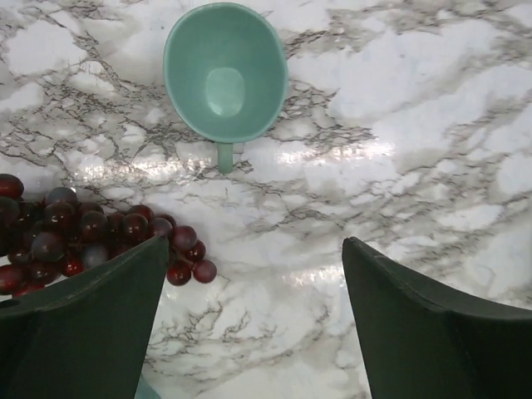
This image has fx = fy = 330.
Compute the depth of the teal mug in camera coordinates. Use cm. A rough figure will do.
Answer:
28
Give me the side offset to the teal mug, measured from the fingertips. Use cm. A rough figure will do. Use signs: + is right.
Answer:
-3
